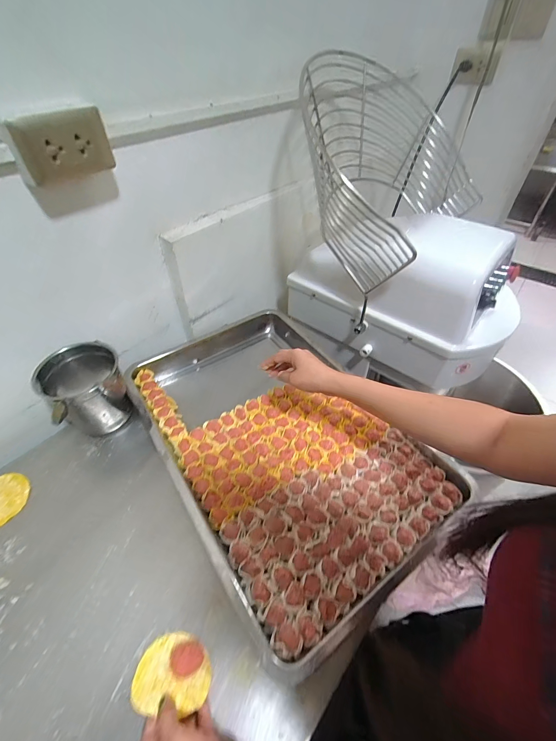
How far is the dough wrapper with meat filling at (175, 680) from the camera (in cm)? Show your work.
Edges: (181, 631), (181, 718)
True size: about 10.1 cm
Apparent size = 718 - 631 = 87 px
Focal length: about 320 px
Depth = focal length * true size / apparent size = 320 * 10.1 / 87 = 37.1 cm
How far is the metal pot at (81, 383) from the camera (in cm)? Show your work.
Edges: (32, 388), (126, 388)
True size: about 17.7 cm
Apparent size = 126 - 32 = 94 px
Depth = focal length * true size / apparent size = 320 * 17.7 / 94 = 60.3 cm
